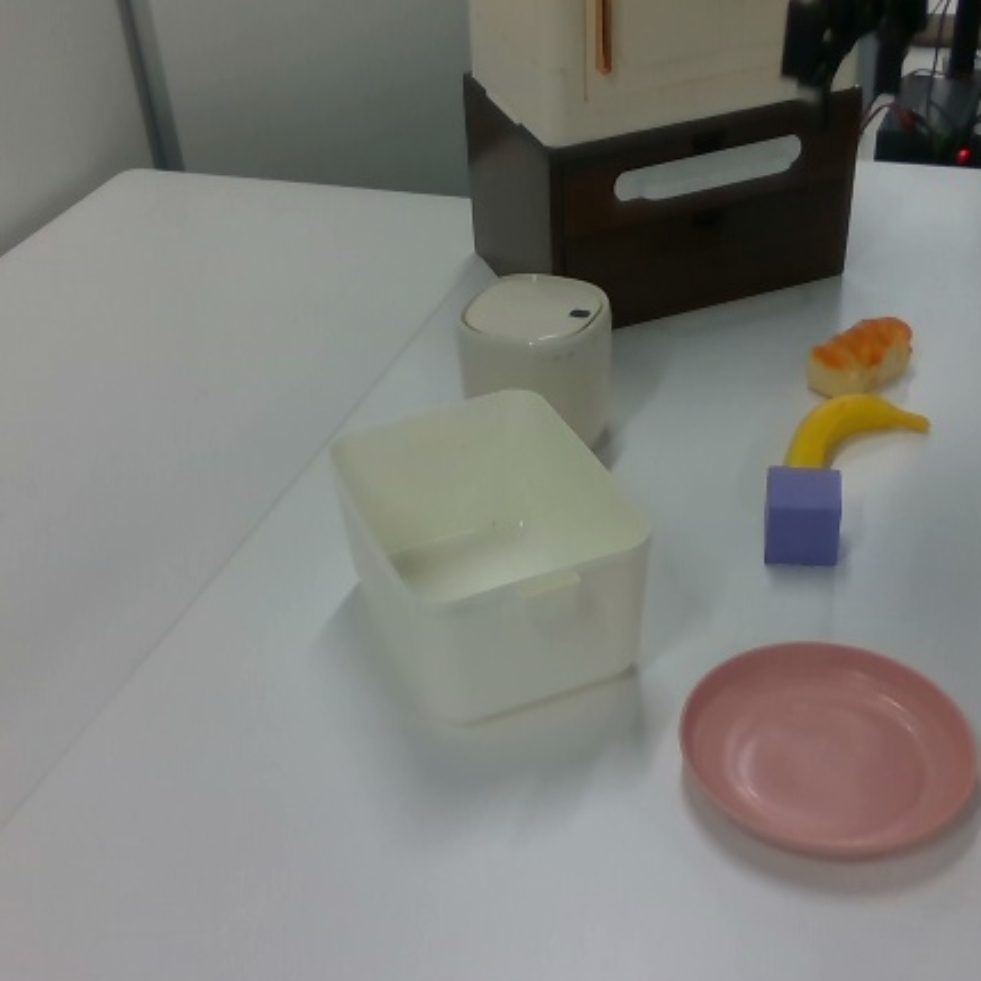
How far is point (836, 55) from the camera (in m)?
1.045
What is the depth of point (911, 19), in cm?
110.5
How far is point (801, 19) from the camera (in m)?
1.020
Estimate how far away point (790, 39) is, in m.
1.034
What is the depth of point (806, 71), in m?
1.033
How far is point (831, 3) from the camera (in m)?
1.029
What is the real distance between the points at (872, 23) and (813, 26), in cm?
7.5
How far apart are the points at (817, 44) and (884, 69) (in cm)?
12.1
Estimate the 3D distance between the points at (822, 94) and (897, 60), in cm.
9.3
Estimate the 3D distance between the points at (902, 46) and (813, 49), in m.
0.118
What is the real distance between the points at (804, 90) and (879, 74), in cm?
10.2
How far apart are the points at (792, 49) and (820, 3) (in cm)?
4.0
